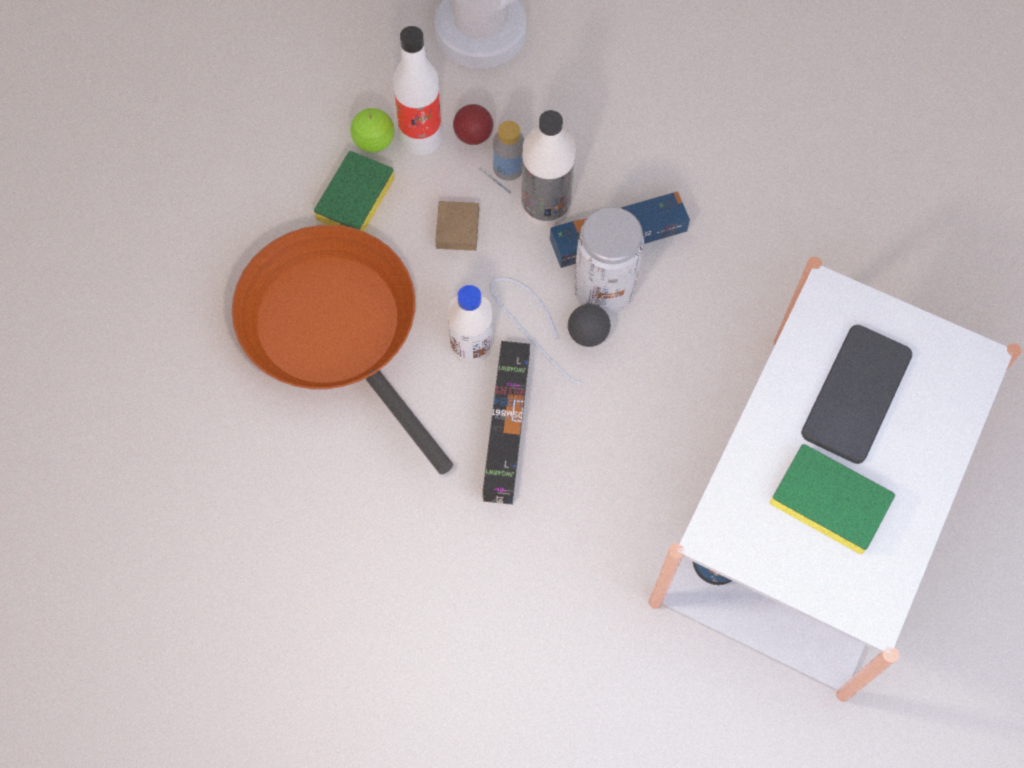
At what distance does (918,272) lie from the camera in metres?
1.918

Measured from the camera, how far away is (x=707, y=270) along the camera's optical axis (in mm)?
1916

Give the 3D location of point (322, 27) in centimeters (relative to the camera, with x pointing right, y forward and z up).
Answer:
(-27.8, 206.8, 52.3)

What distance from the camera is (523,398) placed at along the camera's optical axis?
1.791m

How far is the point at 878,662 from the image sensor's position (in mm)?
1506

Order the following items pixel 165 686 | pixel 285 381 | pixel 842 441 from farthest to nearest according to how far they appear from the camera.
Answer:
pixel 285 381 > pixel 165 686 > pixel 842 441

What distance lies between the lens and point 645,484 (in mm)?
1794

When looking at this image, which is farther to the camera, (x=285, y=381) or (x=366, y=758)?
(x=285, y=381)

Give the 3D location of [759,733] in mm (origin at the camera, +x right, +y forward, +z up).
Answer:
(294, 1672, -415)

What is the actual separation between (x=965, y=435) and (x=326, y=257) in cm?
86.1

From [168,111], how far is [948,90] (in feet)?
3.677

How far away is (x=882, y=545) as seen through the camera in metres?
1.533

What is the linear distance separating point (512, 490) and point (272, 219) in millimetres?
526

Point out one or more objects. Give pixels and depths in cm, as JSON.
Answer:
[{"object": "pan", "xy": [330, 316], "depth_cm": 187.9}, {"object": "bottle", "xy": [417, 96], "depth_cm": 185.5}]

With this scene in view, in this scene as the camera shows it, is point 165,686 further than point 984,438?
No

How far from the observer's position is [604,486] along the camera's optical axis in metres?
1.792

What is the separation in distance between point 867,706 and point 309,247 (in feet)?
3.041

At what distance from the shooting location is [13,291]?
1.893 m
